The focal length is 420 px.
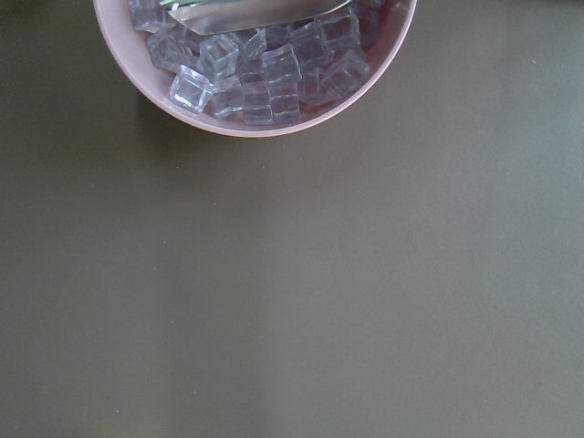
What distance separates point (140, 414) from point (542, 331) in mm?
352

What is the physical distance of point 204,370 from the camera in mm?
366

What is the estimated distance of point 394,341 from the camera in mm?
359

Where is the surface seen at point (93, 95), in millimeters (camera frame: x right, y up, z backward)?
(-168, 103, -356)

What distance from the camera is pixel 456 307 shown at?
1.166 feet

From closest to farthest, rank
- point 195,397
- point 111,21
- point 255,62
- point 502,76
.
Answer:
point 111,21 < point 255,62 < point 502,76 < point 195,397

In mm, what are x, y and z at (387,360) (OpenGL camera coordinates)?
(80, -122, -360)

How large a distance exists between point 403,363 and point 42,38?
16.21 inches

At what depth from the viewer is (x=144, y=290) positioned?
363 mm

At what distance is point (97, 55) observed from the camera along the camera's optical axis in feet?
1.162

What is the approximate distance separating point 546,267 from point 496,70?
16.8cm

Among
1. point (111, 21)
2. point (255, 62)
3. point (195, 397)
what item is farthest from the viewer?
point (195, 397)

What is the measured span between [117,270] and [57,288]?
0.181 feet

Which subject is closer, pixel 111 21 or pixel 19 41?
pixel 111 21

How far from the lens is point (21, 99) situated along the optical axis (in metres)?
0.358

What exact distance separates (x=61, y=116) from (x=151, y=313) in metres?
0.185

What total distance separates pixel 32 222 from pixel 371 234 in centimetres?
29.1

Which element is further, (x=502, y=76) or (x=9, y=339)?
(x=9, y=339)

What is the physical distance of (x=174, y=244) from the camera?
0.360 meters

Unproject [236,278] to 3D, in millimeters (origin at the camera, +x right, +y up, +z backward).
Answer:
(-48, -52, -360)

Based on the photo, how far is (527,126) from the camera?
345 millimetres

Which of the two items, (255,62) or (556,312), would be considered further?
(556,312)

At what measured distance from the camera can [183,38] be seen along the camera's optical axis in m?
0.293
